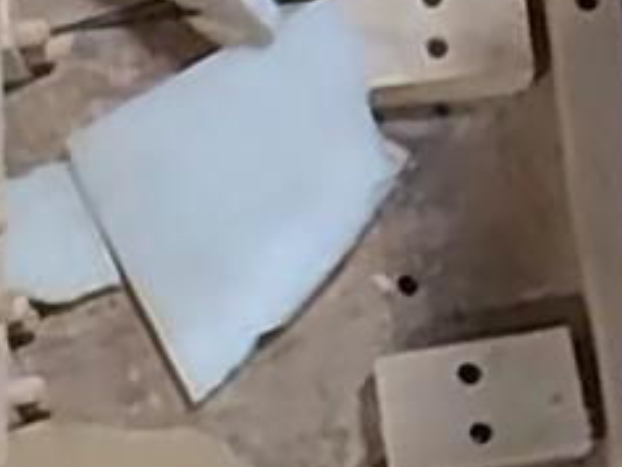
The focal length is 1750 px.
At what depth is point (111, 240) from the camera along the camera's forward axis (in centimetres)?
69.3

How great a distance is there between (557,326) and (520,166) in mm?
72

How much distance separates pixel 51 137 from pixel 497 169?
185mm

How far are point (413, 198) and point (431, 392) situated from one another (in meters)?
0.087

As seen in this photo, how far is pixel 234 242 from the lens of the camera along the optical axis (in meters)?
0.692

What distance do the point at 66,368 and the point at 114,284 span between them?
1.54 inches

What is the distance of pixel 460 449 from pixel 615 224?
0.105 meters

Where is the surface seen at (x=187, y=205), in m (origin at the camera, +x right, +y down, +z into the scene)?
(-0.049, -0.011, 0.694)

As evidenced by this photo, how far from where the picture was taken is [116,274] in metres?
0.711

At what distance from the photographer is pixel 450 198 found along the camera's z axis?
0.712m

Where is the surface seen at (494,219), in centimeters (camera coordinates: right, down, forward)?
(7.5, -0.6, 71.0)

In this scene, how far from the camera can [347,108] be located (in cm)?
69.9

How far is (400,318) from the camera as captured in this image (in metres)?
0.708

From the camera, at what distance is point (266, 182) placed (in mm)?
695

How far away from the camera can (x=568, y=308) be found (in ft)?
2.281

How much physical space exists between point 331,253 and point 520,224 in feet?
0.262

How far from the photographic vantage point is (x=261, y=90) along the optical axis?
2.289ft

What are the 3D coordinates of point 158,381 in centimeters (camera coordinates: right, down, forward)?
(-6.1, 5.9, 70.1)
